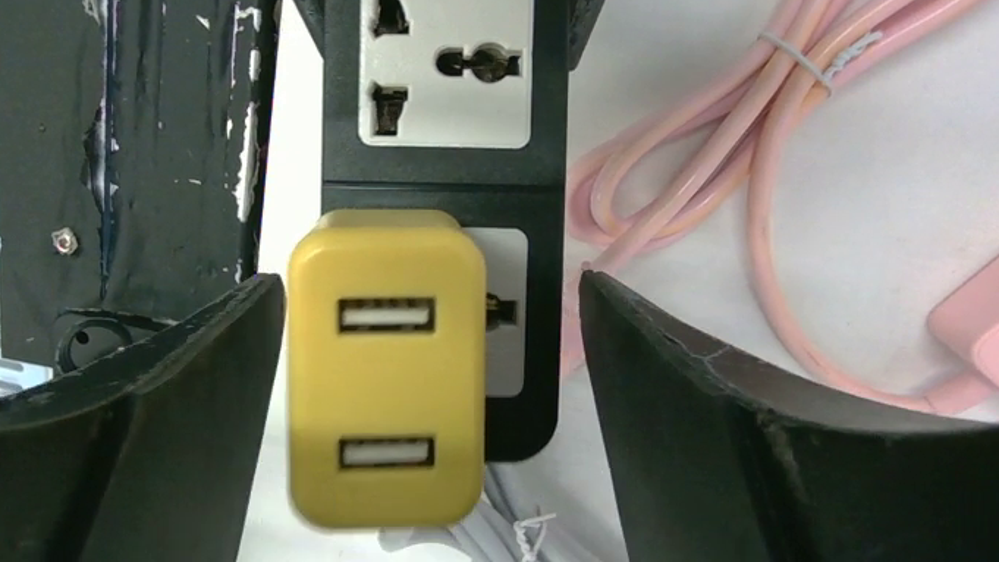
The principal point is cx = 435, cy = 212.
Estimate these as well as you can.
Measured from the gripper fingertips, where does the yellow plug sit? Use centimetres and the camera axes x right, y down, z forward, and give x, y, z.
(-0.4, -1.0, -7.0)

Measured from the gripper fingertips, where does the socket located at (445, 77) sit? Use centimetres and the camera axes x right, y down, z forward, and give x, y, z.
(0.3, -4.3, -2.6)

